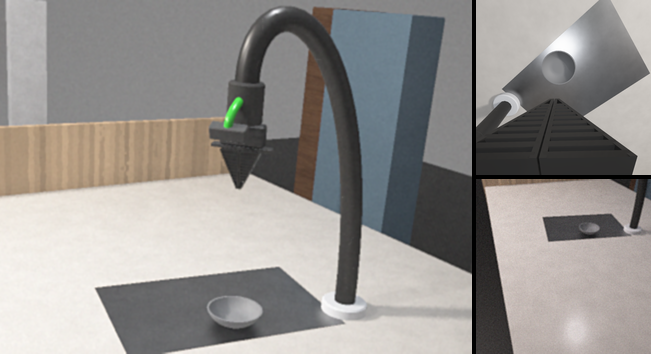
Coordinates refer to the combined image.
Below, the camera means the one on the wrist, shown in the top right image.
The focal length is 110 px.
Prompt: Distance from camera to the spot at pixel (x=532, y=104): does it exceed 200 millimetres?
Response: Yep

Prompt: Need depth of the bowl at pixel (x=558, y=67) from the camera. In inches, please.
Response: 14.4 inches

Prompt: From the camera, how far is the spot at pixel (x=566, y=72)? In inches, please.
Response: 14.6 inches

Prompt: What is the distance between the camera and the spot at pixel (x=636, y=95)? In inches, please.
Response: 16.2 inches

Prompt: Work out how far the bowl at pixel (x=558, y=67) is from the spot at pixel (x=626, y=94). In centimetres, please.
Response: 26.3 centimetres

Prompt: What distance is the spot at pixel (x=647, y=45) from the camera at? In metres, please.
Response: 0.344 metres

